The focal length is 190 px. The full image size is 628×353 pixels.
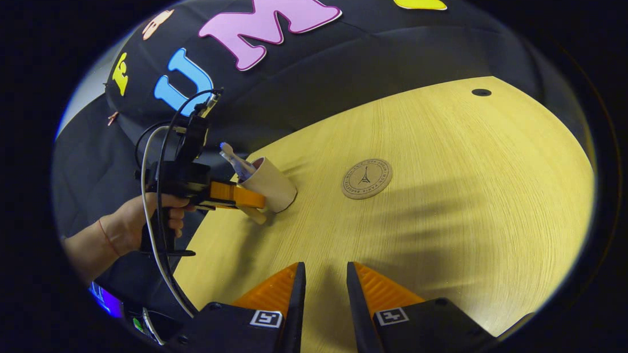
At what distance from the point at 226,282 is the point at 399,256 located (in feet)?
1.101

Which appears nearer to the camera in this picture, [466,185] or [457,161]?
[466,185]

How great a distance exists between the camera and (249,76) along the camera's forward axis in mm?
488

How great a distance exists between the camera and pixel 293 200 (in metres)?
0.369

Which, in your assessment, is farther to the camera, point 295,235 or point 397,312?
point 295,235

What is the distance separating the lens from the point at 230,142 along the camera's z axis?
0.784 m

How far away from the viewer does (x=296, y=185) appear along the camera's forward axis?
410mm

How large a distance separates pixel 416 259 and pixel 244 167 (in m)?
0.303

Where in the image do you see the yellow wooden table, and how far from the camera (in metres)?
(464,202), 0.160 metres

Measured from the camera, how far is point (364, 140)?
1.275 feet

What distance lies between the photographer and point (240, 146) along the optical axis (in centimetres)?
80.6

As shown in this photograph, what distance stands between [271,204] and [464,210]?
12.79 inches

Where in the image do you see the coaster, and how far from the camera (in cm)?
(367, 179), 29.3 cm

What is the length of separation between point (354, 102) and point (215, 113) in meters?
0.541

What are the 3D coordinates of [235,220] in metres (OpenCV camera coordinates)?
(-0.221, 0.138, 0.469)

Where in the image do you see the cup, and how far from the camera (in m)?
[274, 187], 0.339 m

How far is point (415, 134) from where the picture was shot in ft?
0.985

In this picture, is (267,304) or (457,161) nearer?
(267,304)

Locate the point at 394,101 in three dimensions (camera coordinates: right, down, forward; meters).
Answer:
(0.231, -0.249, 0.450)

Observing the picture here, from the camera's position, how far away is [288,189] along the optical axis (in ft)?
1.189
